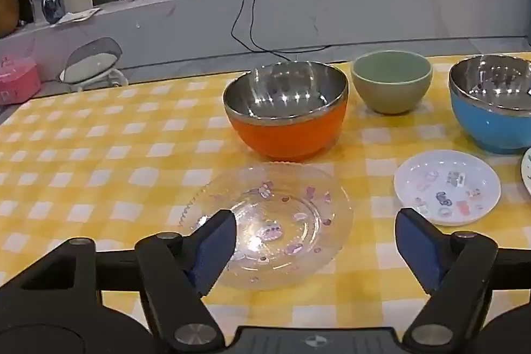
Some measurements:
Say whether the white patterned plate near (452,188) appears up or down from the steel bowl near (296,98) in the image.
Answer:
down
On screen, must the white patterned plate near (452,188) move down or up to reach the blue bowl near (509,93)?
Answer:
up
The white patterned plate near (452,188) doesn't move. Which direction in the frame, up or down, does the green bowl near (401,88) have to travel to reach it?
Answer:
down
